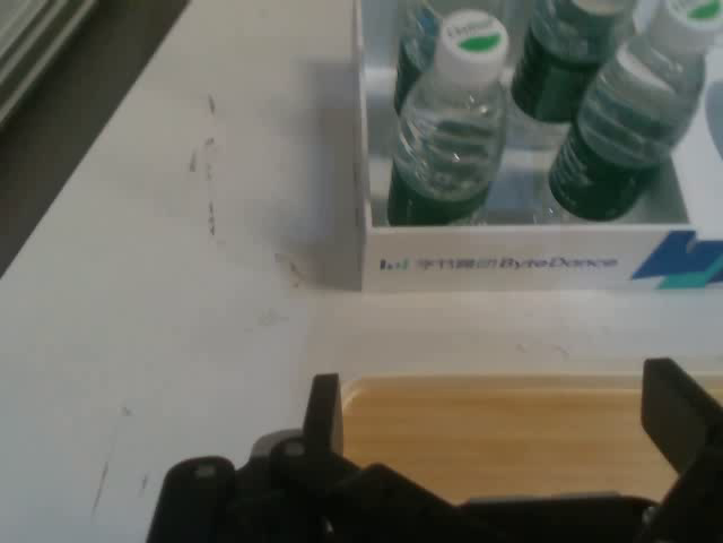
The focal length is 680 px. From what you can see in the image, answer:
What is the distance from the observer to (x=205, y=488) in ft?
0.376

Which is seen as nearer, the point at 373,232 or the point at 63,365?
the point at 373,232

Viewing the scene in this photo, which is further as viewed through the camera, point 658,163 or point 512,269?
point 512,269

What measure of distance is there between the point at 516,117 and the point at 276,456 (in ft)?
1.363

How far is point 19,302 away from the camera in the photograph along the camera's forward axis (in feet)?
1.417

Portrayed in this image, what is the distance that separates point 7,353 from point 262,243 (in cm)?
16.8

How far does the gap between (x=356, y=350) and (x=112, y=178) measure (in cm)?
21.1

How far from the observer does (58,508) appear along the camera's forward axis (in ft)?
1.238

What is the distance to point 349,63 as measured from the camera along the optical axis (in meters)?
0.541

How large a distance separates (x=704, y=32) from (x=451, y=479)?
0.265m

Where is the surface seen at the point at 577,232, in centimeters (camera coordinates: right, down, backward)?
(12.3, -2.2, -39.3)

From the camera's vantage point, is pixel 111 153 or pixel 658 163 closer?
pixel 658 163

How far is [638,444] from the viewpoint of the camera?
40.9 centimetres

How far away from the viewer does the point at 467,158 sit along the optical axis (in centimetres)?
34.9

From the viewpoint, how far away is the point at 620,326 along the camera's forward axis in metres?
0.448

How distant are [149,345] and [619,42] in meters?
0.340

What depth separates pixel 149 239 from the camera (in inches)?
18.02

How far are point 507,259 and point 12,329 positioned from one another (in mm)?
306

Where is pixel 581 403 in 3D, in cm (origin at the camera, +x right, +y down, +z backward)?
(13.3, 8.1, -41.8)

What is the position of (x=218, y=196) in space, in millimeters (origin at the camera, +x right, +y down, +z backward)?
(-100, -52, -477)

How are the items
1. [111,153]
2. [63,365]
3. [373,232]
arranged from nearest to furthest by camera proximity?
[373,232] → [63,365] → [111,153]

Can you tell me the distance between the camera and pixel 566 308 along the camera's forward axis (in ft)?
1.484

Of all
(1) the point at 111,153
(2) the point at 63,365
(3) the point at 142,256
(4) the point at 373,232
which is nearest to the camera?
(4) the point at 373,232
